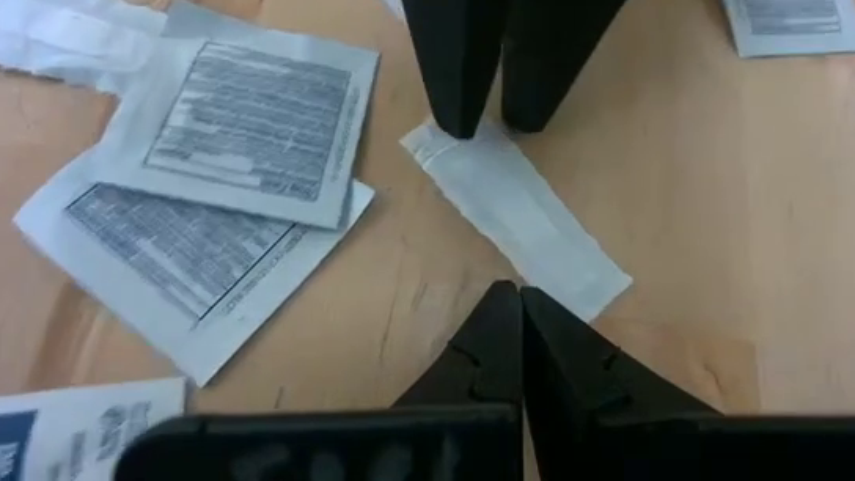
Distance from the jaw tips to the narrow white packet seen at (481, 172) along the approach axis?
About 1.9cm
Am I supposed to move up or down in my camera frame to point at the narrow white packet seen at (481, 172)?
Up
what sideways move puts the gripper in line with the narrow white packet seen at (481, 172)?
0.9cm to the left
